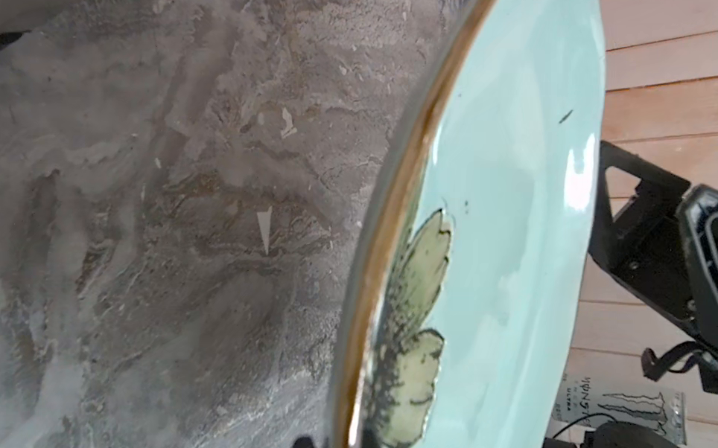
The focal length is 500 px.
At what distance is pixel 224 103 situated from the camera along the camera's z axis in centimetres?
20.7

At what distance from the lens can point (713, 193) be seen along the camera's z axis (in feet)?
0.778

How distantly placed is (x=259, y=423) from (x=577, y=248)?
6.23 inches

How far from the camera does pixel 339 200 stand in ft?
0.919

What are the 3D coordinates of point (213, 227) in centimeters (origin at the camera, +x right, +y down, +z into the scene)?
(-6.0, 0.1, 20.4)

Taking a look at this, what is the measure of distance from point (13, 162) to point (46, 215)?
1.7 cm

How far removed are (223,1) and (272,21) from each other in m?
0.031

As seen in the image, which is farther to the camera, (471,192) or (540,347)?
(540,347)

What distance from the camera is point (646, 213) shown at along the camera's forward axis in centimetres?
30.0

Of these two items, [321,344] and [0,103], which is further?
[321,344]

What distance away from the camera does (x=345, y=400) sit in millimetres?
78

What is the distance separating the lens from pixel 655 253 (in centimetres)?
30.1

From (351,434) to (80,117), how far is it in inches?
5.20

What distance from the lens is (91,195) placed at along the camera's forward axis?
0.525ft

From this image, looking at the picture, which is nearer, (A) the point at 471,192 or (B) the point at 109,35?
(A) the point at 471,192

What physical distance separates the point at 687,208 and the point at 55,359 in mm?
261

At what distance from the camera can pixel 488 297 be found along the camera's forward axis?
17.8cm

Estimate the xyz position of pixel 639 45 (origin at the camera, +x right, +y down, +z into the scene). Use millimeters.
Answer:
(370, -222, 659)

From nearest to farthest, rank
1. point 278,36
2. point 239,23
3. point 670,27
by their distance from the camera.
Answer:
1. point 239,23
2. point 278,36
3. point 670,27

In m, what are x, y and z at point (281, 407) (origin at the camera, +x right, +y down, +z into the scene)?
(-0.037, 0.079, 0.241)

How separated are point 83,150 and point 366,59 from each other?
0.189 m

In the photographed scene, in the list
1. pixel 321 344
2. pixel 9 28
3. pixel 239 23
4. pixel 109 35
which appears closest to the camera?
pixel 9 28

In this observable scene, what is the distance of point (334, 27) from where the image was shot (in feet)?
0.896
